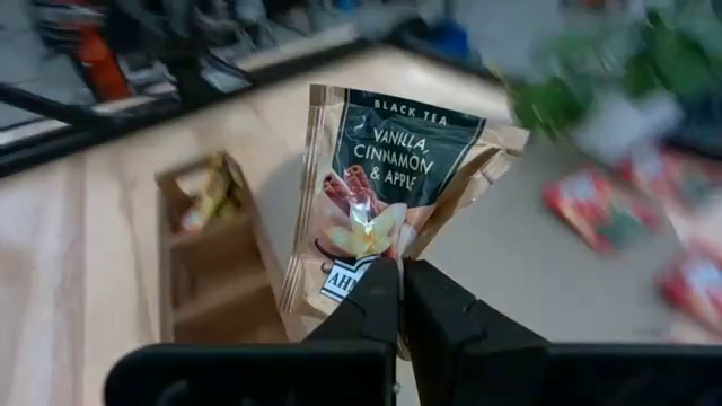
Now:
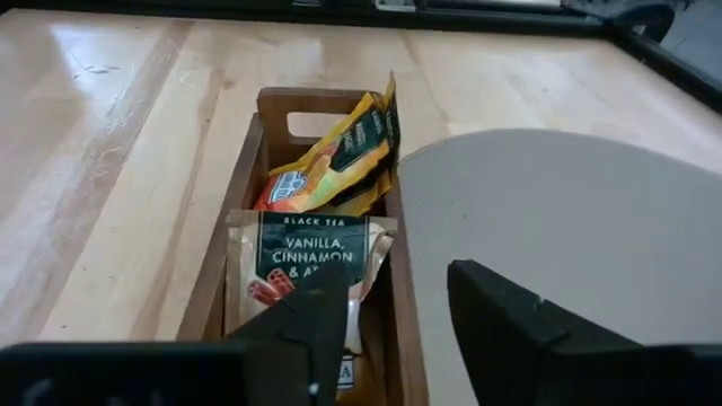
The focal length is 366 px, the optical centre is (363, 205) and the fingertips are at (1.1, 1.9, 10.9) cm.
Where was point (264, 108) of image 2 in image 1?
[161, 181]
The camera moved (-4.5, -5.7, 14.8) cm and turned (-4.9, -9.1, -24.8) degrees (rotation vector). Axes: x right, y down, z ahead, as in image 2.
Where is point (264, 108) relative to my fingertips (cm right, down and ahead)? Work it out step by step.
In image 1: (161, 181)
Lens distortion: small, but the parallax is too slight for a reliable depth
Depth ≈ 19.4 cm
Right of the camera = (x - centre x) × depth / focal length = (264 - 363) × 19.4 / 366 = -5.2 cm
Down from the camera = (y - centre y) × depth / focal length = (108 - 205) × 19.4 / 366 = -5.1 cm
Offset = (right, down, depth) - fingertips = (-5.2, -5.1, 19.4) - (1.1, 1.9, 10.9) = (-6.3, -7.0, 8.5) cm
Between the fingers? no
